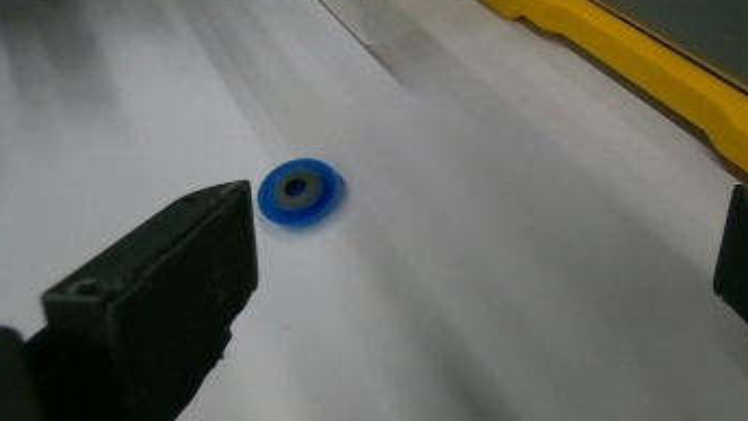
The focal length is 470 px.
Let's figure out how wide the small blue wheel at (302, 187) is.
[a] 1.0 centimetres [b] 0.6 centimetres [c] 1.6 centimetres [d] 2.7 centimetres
d
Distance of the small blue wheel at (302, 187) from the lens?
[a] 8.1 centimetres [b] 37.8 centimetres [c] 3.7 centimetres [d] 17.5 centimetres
d
